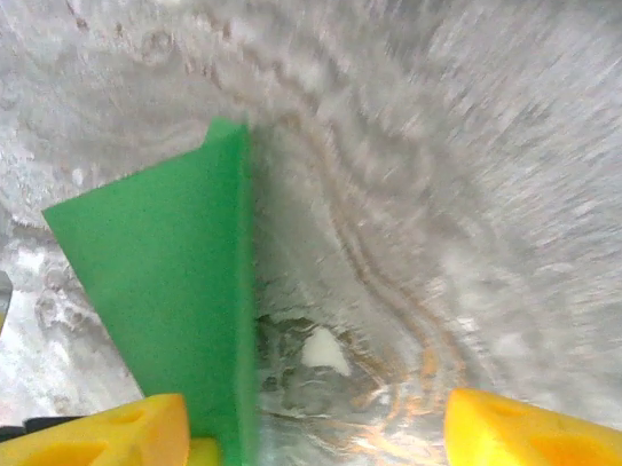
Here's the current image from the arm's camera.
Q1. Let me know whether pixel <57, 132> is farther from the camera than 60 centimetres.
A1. no

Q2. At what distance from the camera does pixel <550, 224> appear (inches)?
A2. Its depth is about 5.1 inches.

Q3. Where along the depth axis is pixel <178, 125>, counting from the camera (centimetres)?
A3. It's 20.8 centimetres away.

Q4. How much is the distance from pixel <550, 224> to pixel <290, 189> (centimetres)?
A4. That's roughly 9.2 centimetres.

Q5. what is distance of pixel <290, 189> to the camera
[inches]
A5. Somewhere near 7.0 inches.

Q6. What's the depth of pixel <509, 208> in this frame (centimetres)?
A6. The camera is 13.4 centimetres from pixel <509, 208>.

